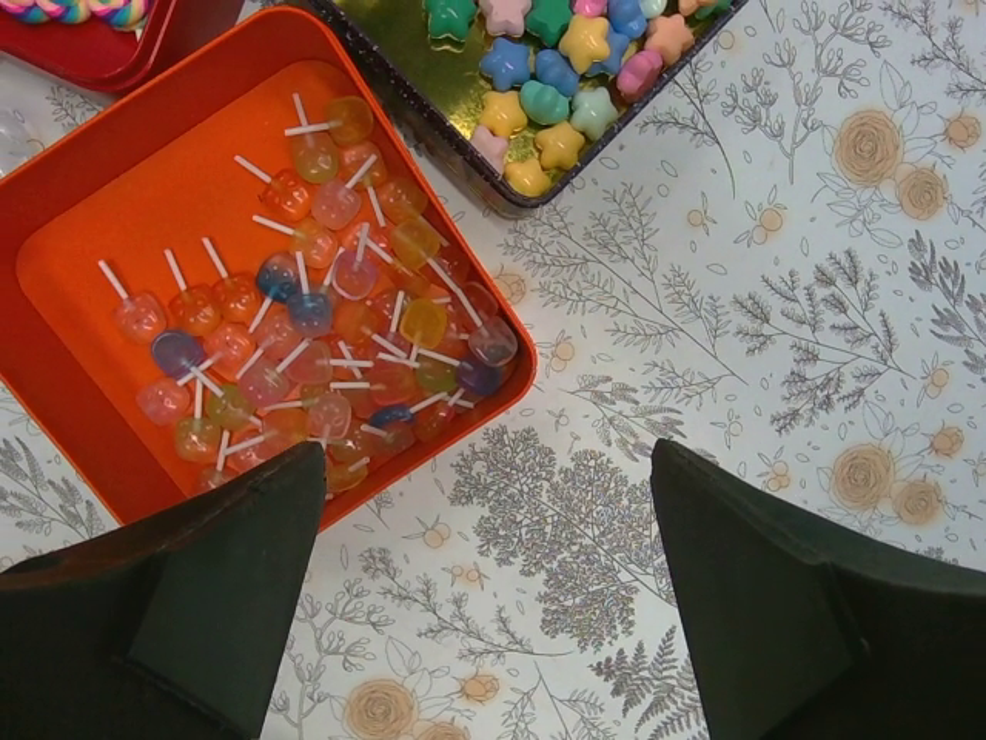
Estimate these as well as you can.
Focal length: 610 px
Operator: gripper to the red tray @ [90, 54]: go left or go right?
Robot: Left.
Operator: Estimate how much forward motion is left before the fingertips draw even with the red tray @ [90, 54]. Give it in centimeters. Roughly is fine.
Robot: ~20 cm.
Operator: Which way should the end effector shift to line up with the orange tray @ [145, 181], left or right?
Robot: Left.
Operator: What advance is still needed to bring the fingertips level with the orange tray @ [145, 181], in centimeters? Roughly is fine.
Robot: ~17 cm.
